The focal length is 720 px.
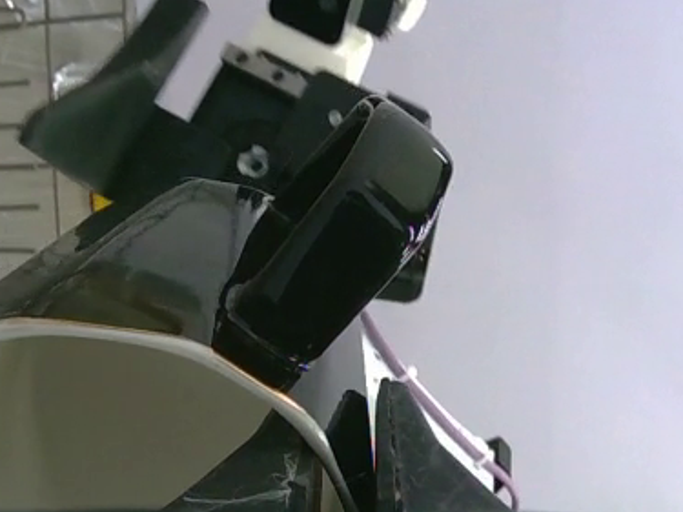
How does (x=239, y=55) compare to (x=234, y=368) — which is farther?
(x=239, y=55)

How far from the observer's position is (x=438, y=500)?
0.079 m

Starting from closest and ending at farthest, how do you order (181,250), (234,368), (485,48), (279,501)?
1. (279,501)
2. (234,368)
3. (181,250)
4. (485,48)

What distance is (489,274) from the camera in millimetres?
864

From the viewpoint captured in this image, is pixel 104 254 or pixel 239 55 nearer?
pixel 104 254

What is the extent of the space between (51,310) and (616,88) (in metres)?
0.812

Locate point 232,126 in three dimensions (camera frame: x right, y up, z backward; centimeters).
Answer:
(-5.2, 6.1, -34.3)

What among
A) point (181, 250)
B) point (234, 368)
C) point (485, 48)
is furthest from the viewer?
point (485, 48)

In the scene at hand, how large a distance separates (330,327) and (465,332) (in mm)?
787

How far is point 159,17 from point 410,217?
25.5 cm

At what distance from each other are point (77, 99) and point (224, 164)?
7.5 centimetres

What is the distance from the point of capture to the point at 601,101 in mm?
814

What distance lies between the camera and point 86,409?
0.145 m

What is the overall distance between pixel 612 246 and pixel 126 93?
2.191 ft

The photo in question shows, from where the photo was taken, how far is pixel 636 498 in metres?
0.850

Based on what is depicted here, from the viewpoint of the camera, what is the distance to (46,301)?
0.349 feet

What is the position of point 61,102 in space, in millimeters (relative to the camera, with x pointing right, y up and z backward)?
(-105, 57, -272)

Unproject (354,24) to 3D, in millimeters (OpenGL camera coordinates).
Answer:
(6, 110, -346)

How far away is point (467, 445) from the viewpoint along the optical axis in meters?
0.510

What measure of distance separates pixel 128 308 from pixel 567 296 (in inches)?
31.38

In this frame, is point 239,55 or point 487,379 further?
point 487,379

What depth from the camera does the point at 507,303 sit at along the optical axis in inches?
33.93

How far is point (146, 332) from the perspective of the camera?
10.3 cm
